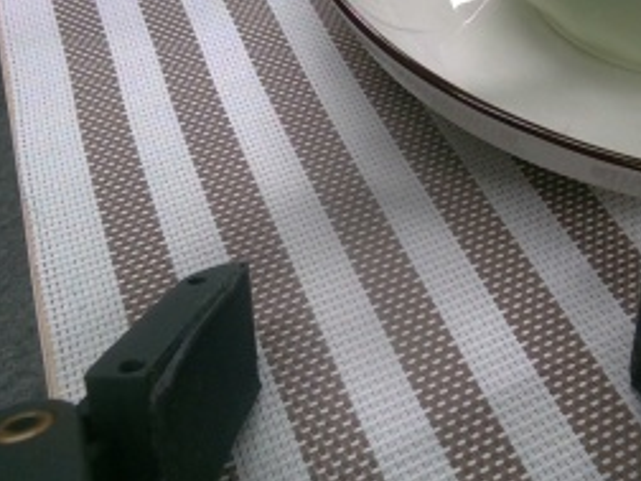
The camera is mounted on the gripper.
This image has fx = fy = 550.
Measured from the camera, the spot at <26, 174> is 139mm away.
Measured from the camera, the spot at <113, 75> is 155mm away.
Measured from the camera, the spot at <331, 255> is 118mm away.
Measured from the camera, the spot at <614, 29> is 106mm away.
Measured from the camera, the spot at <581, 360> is 100mm away.
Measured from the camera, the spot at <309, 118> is 140mm away.
